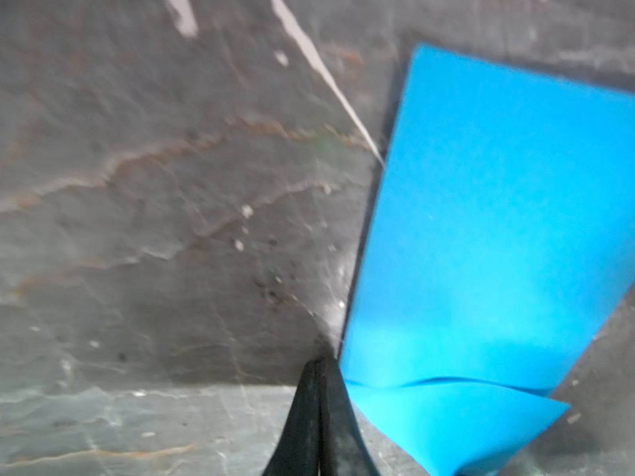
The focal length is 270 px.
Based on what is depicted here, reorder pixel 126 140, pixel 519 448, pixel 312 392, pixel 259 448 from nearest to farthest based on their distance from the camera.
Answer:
pixel 126 140, pixel 312 392, pixel 259 448, pixel 519 448

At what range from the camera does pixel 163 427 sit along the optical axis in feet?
0.321

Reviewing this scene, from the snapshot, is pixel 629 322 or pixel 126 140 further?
pixel 629 322

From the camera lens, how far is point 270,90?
60mm

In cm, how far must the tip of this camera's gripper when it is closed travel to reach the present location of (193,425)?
4.8

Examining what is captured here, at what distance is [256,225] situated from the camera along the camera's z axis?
7.3cm

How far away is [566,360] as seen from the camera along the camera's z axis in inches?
4.58

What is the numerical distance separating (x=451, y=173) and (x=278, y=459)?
0.080 m

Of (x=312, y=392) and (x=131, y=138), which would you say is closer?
(x=131, y=138)

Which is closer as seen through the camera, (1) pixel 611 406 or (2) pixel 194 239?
(2) pixel 194 239

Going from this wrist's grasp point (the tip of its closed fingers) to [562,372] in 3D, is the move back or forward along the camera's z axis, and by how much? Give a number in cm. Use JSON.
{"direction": "forward", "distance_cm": 2.3}

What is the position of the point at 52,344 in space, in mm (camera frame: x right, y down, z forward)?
(-76, 29, 79)

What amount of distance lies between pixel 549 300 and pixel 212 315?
11.9 cm

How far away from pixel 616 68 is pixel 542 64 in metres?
0.023

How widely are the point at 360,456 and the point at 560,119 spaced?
0.097m

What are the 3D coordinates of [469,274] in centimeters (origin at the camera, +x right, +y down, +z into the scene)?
(5.1, 1.1, 9.0)

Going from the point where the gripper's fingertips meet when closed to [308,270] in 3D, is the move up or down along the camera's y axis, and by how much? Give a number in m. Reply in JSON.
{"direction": "up", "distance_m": 0.038}

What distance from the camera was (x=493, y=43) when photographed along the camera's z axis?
63 mm

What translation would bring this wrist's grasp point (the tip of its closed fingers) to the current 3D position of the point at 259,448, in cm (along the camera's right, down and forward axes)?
(-2.3, 3.1, 1.3)

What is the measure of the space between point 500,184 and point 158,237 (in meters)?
0.097

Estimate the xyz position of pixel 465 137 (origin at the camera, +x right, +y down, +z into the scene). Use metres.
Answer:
(0.041, -0.026, 0.071)

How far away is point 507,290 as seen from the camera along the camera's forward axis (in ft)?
0.309

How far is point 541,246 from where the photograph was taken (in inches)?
3.45

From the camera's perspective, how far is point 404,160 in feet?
0.235

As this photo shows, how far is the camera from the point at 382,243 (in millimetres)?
81

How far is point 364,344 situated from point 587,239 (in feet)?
0.269

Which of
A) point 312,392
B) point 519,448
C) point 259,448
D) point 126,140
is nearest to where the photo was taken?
point 126,140
